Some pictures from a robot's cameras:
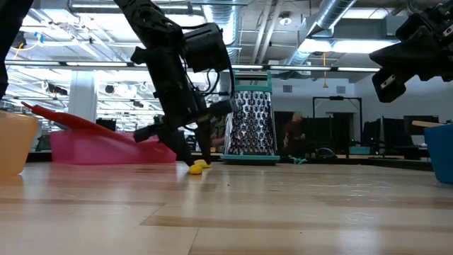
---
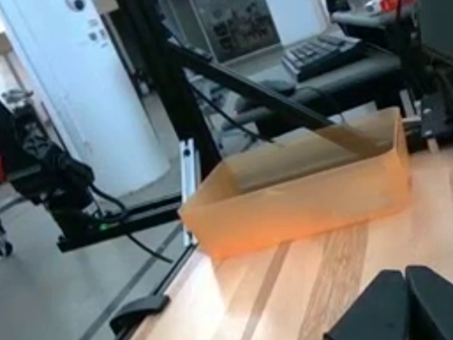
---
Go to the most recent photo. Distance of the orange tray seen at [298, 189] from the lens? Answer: It's roughly 0.61 metres from the lens.
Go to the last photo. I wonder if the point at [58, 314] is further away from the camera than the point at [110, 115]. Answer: No.
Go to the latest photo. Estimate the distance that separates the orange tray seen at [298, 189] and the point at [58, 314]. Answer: Just about 2.86 metres.
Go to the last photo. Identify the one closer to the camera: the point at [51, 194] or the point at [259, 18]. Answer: The point at [51, 194].
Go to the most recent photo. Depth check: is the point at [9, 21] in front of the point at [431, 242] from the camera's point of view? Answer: No.
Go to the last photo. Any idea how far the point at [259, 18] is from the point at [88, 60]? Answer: I'd say 1.51 metres.
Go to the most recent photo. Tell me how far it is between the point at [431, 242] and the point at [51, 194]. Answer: Around 0.63 metres.
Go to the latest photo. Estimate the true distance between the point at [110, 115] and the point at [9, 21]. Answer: Just about 0.95 metres.
